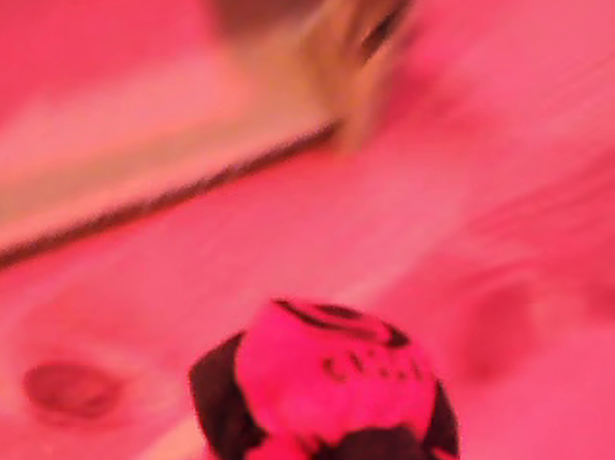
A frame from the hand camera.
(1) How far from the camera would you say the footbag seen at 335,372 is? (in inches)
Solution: 4.0 inches
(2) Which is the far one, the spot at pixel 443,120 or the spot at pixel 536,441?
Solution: the spot at pixel 443,120
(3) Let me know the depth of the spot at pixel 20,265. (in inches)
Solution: 9.9 inches
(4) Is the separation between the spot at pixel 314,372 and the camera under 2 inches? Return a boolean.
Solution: false
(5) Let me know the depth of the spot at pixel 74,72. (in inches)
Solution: 9.7 inches
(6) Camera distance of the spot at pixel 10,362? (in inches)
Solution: 9.3 inches
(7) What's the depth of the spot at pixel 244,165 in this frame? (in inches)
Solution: 10.9 inches
